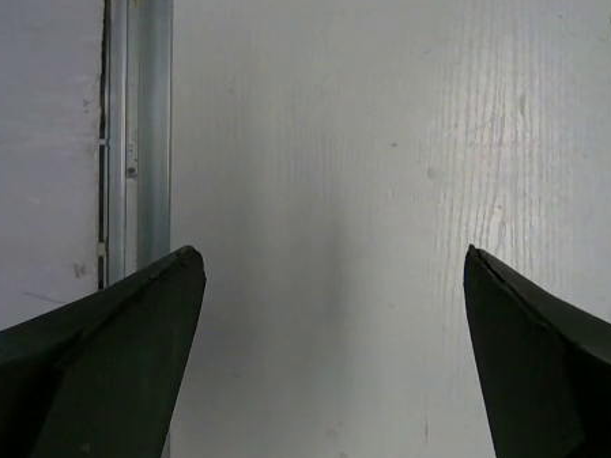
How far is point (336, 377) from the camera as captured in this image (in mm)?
325

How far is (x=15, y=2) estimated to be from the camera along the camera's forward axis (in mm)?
330

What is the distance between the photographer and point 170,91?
32.7 centimetres

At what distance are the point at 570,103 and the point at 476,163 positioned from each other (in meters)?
0.07

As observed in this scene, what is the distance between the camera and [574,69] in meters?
0.29

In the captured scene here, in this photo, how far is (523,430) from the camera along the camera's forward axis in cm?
9.6

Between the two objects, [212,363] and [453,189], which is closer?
[453,189]

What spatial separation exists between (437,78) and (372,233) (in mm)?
99

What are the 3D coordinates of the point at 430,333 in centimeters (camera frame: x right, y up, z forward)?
(7.5, -6.2, 31.5)

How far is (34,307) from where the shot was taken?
1.120 ft

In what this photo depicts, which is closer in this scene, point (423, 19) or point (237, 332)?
point (423, 19)

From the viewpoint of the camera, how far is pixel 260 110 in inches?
12.59

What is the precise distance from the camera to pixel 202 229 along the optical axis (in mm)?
329

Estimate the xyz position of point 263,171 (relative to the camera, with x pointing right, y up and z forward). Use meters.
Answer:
(-0.025, 0.035, 0.322)

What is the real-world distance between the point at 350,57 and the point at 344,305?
147 millimetres

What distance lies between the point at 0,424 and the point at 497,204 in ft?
0.92

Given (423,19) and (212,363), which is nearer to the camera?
(423,19)

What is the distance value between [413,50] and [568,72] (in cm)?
9.2

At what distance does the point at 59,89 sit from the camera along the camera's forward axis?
1.084ft

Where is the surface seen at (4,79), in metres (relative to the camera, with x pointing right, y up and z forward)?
(-0.182, 0.091, 0.334)

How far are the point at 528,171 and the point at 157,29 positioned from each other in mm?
239
